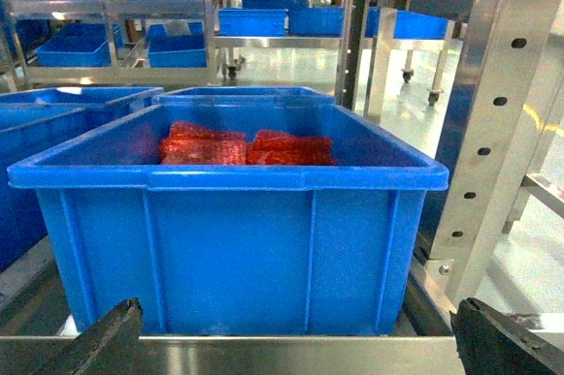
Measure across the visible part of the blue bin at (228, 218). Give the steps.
Real size ≈ 31.0 cm
Endpoints: (45, 218), (418, 218)
Size in pixels = 418 - 45 = 373 px
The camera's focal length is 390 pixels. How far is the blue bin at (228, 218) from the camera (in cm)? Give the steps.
Depth = focal length * real size / size in pixels = 390 * 31.0 / 373 = 32.4 cm
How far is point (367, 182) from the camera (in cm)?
29.7
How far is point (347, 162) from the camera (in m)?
0.61
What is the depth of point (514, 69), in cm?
35.4
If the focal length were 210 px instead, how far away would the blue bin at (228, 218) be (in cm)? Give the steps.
Depth = focal length * real size / size in pixels = 210 * 31.0 / 373 = 17.5 cm
